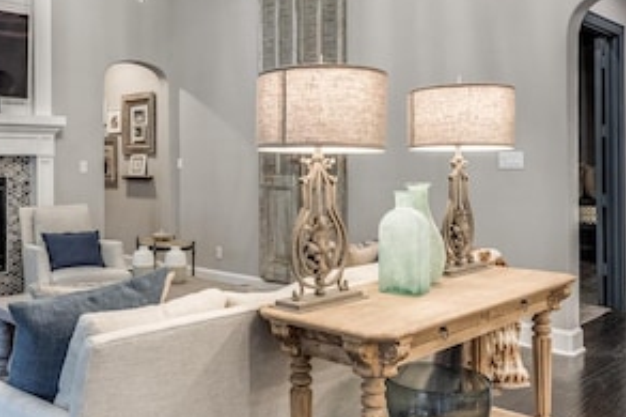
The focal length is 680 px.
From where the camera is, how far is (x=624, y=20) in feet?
21.9

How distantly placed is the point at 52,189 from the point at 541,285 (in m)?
4.75

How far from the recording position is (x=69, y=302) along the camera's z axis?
6.88 ft

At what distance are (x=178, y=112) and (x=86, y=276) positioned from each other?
2.92m

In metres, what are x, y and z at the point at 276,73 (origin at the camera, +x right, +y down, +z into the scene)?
(-0.12, -0.44, 2.21)

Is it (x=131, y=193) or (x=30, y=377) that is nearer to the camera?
(x=30, y=377)

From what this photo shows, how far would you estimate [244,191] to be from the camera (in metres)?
7.03

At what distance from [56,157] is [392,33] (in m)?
3.34

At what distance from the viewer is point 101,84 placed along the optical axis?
675 centimetres

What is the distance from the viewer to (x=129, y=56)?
7064 mm

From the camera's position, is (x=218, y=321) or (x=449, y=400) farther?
(x=449, y=400)

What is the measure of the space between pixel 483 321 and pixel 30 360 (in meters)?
1.56

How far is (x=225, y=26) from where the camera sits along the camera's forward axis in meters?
7.00

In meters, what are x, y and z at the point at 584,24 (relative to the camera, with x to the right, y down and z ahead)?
(2.24, -1.58, 6.27)

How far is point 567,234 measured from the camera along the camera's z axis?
5110 millimetres

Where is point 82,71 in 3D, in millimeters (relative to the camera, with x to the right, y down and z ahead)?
(-2341, -1387, 6563)

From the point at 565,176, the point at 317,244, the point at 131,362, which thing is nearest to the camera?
the point at 131,362

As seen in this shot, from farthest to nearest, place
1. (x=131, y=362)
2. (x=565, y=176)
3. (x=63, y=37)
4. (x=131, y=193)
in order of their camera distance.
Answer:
(x=131, y=193), (x=63, y=37), (x=565, y=176), (x=131, y=362)

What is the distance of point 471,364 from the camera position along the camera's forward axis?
3333 mm

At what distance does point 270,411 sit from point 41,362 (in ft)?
2.85

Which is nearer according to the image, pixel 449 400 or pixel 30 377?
pixel 30 377

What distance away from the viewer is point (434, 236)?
2782mm

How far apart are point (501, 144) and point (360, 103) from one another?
1051mm
